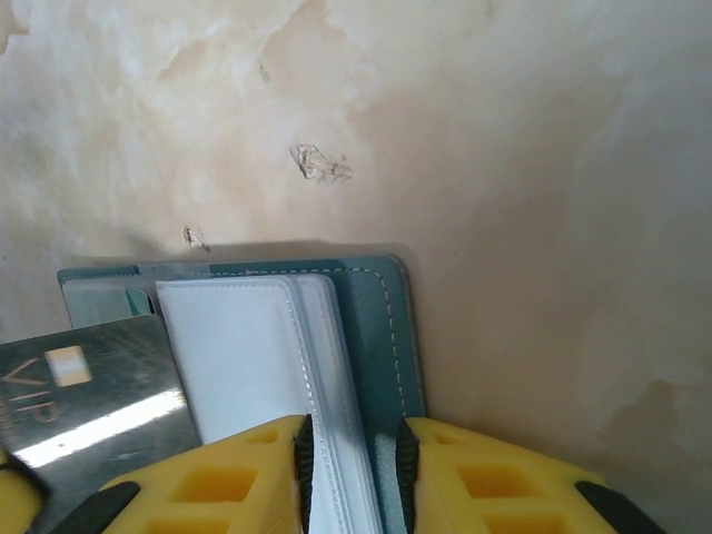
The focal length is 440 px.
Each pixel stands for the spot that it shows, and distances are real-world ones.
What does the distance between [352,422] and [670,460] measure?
58 mm

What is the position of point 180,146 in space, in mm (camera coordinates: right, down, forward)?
(-48, -34, 119)

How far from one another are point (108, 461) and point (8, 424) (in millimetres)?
28

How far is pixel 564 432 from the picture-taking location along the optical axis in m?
0.076

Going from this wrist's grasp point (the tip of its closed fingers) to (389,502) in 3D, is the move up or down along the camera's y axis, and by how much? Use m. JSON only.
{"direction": "down", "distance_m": 0.017}

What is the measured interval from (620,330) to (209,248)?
10.1 centimetres

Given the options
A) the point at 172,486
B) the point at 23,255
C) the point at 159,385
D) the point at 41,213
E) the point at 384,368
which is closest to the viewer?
the point at 172,486

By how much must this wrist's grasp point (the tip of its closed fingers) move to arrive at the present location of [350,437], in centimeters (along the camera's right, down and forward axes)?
(-0.2, 0.2, 0.4)

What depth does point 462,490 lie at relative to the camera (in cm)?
6.2

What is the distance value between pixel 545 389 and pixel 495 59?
0.055 metres

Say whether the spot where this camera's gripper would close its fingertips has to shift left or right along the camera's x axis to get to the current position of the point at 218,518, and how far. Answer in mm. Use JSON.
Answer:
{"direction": "left", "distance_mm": 19}

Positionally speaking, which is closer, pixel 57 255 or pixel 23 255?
pixel 57 255

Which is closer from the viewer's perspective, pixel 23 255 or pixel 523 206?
pixel 523 206

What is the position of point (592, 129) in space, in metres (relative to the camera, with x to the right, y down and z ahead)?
(0.034, -0.020, 0.062)

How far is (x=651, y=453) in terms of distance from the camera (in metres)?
0.068

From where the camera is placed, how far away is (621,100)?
0.194 ft

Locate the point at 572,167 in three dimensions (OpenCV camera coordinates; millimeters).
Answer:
(32, -16, 65)

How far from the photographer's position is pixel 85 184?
0.158 m

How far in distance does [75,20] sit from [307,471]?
0.148 m

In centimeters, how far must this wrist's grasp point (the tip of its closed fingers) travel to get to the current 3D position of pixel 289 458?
2.5

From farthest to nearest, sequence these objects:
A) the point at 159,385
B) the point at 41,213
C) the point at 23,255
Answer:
the point at 23,255, the point at 41,213, the point at 159,385

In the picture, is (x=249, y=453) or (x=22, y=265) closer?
(x=249, y=453)

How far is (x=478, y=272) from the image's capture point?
0.078 m

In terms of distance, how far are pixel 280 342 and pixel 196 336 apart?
0.034 m

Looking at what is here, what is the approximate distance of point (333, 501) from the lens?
10.4 cm

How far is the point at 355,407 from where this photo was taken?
97 mm

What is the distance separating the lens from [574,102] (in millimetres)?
62
